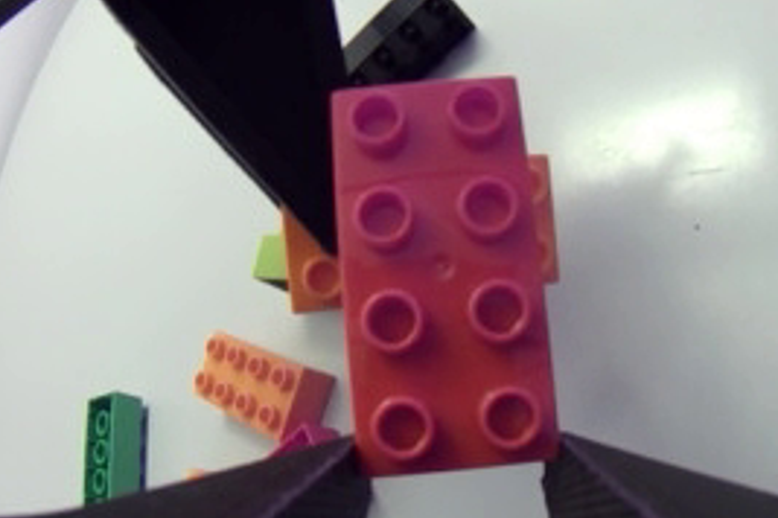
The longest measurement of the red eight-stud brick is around 6.4 cm.
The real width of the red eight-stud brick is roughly 3.3 cm.
